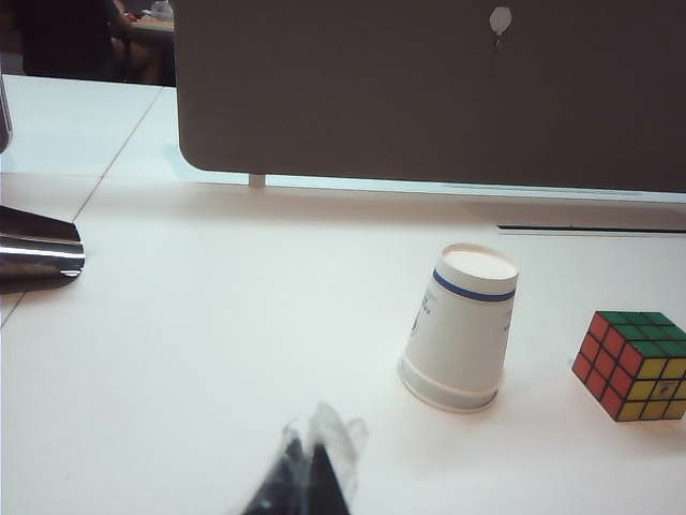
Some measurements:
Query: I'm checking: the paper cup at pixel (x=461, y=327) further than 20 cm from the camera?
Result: Yes.
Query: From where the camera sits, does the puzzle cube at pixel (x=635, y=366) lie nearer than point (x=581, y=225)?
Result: Yes.
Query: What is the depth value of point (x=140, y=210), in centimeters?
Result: 56.9 cm.
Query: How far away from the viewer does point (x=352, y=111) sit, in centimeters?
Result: 65.6 cm.
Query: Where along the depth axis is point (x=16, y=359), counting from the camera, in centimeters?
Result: 32.8 cm.
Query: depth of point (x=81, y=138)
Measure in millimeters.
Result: 789 mm.
